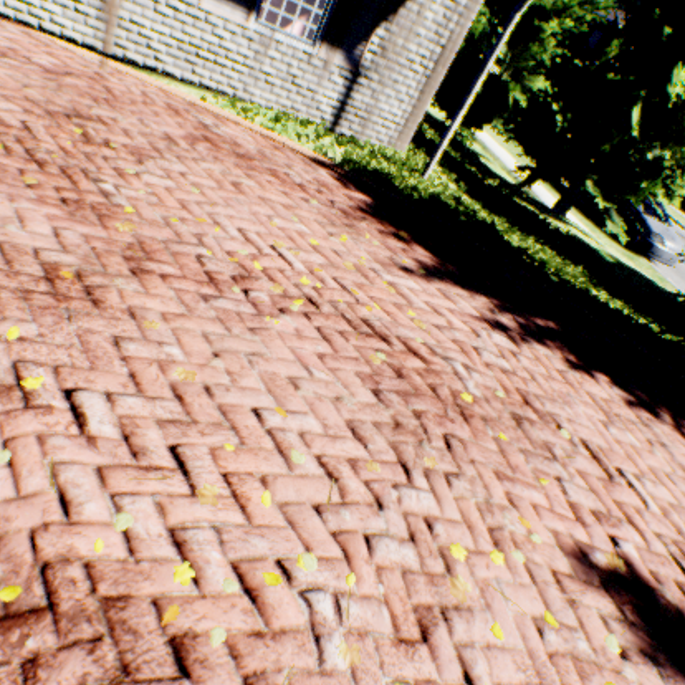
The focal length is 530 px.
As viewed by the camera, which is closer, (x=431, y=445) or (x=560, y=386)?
(x=431, y=445)

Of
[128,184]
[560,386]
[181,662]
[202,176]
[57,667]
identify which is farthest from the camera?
[202,176]

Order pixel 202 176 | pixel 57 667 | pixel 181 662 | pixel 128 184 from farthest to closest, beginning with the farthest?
pixel 202 176, pixel 128 184, pixel 181 662, pixel 57 667

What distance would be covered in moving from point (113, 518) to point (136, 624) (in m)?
0.48

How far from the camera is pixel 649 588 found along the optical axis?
3563 millimetres

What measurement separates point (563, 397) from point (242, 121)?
17.2 feet

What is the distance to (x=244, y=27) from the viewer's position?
7.17 meters

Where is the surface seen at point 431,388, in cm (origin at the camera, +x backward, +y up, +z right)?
(-414, -35, 68)

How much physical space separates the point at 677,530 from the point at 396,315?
9.08 ft

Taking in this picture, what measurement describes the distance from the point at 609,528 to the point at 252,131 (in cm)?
604

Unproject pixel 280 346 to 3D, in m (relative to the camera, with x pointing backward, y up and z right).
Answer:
(-3.81, -0.03, -0.45)

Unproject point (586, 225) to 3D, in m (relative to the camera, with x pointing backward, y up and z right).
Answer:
(-17.24, 3.79, 7.87)

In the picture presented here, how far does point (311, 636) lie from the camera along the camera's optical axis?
7.75 ft

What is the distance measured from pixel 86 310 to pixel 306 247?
2.29m

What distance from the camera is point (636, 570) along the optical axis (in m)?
3.64

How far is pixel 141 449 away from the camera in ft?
8.96

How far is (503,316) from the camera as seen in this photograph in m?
5.66

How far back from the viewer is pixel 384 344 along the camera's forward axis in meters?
4.34

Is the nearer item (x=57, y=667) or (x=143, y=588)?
(x=57, y=667)

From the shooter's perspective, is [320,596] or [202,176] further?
[202,176]

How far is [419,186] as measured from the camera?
25.8 feet

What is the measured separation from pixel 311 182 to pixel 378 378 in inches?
132

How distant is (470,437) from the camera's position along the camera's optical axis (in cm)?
390
